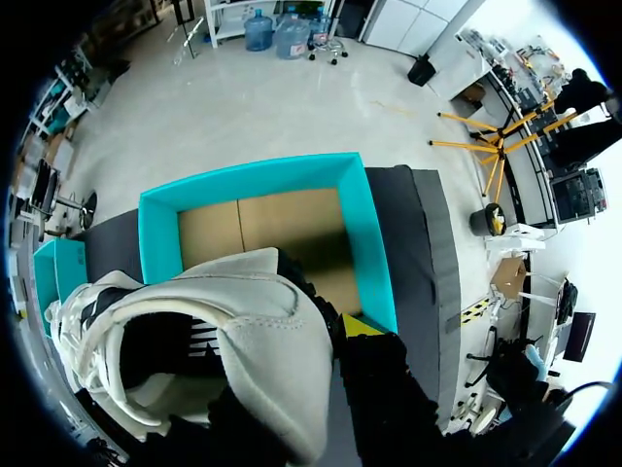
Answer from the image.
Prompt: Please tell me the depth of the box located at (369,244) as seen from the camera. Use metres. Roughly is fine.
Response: Roughly 0.32 metres

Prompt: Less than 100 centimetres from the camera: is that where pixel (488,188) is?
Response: No

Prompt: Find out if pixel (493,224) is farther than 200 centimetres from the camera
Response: No

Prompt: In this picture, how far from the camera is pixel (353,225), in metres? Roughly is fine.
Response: Roughly 0.38 metres

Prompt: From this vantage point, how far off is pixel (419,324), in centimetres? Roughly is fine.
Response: Roughly 44 centimetres

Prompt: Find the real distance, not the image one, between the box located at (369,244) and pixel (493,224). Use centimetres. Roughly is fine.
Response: Roughly 156 centimetres

